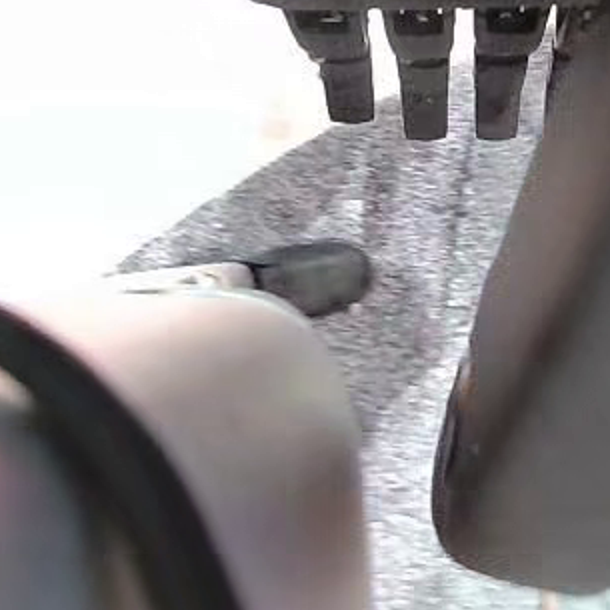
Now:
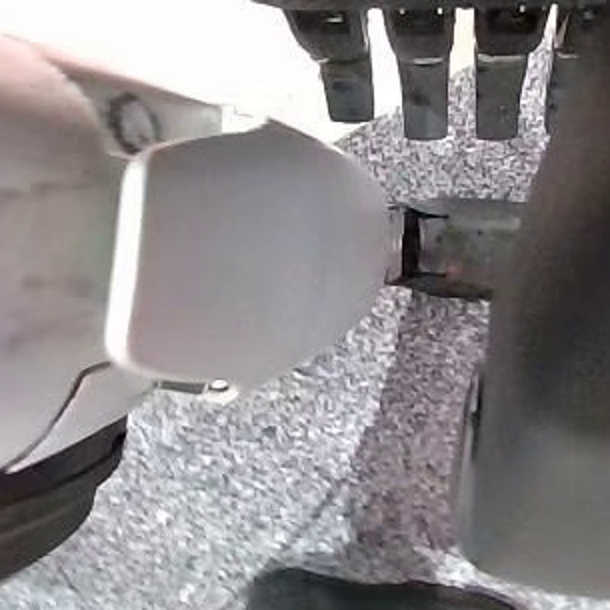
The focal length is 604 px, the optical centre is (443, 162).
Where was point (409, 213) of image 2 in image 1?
[250, 261]
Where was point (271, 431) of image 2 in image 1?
hidden
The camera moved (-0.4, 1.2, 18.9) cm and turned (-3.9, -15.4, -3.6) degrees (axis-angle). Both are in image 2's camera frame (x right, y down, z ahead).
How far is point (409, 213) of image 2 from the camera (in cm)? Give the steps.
Same point in image 1: (250, 261)
Lens distortion: small
Corrected for the turn = (250, 261) rotated by (3.9, 15.4, 3.6) degrees = (415, 209)
Shift in x = 415 − 409 = 6 px, too small to triangulate
Estimated depth ≈ 37.5 cm
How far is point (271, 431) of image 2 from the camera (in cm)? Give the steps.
Same point in image 1: hidden, so can't triangulate
Estimated depth ≈ 40.0 cm
